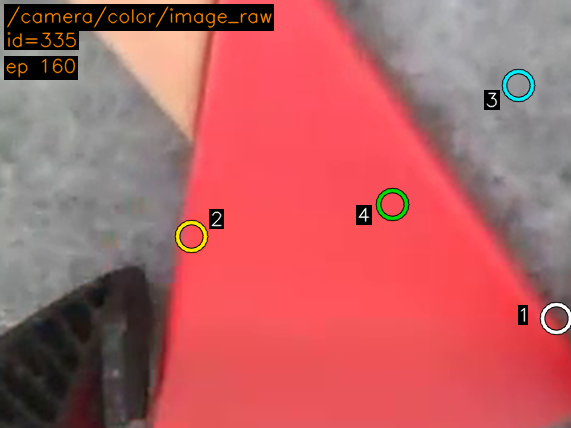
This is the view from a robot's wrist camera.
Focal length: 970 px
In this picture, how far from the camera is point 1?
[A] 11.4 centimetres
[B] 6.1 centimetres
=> [A]
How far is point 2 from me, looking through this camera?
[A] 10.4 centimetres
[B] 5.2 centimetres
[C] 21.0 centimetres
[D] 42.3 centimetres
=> [A]
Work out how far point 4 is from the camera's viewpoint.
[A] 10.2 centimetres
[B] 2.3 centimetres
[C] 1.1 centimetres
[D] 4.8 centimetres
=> [A]
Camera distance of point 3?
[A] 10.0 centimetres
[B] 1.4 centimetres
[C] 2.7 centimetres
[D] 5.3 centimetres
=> [A]
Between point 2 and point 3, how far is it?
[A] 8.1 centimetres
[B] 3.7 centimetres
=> [B]
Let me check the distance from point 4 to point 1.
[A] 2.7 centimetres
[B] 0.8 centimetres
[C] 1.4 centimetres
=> [A]
